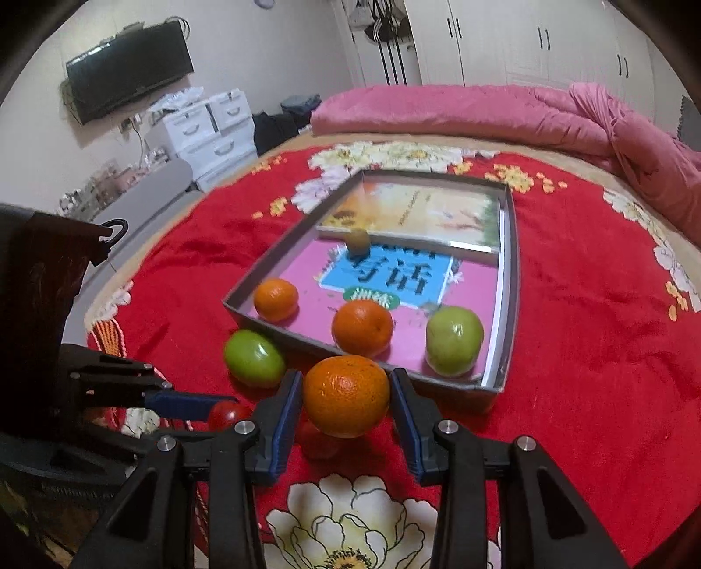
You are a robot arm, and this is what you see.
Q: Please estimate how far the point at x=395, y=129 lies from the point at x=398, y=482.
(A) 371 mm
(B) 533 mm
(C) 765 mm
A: (C) 765 mm
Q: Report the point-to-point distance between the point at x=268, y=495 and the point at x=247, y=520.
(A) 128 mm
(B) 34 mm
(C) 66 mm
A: (A) 128 mm
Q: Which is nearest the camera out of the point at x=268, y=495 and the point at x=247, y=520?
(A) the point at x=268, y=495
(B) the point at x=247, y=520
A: (B) the point at x=247, y=520
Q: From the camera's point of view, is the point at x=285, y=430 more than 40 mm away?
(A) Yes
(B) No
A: (A) Yes
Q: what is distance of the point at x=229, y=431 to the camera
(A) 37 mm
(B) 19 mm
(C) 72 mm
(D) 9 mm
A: (C) 72 mm
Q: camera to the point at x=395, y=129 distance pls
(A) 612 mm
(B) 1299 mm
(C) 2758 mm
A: (A) 612 mm
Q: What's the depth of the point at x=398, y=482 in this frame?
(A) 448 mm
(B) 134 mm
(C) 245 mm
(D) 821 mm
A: (B) 134 mm
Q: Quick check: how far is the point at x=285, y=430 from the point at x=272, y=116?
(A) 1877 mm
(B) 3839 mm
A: (A) 1877 mm
